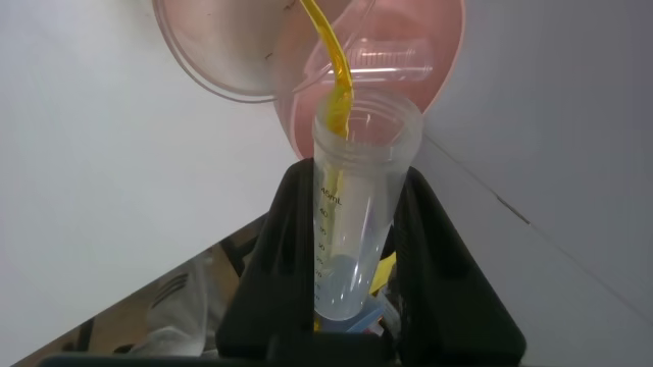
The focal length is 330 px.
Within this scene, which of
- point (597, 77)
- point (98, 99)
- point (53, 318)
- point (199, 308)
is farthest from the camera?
point (199, 308)

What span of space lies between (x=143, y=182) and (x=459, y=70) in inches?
12.44

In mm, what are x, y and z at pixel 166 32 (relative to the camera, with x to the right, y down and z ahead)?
(-91, -90, 190)

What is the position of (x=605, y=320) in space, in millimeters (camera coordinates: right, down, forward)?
(307, 145, 357)

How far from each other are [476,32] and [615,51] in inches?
4.30

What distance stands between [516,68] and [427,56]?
89 millimetres

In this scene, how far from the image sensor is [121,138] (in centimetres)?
21.9

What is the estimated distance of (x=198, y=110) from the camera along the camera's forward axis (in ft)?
0.783

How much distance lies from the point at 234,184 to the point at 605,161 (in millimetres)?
318

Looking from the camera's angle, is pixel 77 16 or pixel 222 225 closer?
pixel 77 16

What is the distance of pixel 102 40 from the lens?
174 mm

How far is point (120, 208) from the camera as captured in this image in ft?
0.847

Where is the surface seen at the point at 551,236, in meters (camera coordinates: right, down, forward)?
(0.248, 0.053, 0.358)

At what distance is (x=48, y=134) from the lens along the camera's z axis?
0.190 meters

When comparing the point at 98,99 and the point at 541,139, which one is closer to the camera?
the point at 98,99

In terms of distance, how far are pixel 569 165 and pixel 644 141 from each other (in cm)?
6.2

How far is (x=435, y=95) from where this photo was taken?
0.910 ft

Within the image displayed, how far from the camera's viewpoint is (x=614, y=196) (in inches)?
10.73

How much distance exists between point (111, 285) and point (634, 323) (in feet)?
1.695

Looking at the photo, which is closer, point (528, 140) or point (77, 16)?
point (77, 16)

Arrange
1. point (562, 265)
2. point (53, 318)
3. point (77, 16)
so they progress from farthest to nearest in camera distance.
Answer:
point (562, 265), point (53, 318), point (77, 16)

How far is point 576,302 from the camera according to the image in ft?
1.250

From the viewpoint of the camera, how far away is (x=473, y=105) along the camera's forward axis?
0.350 metres
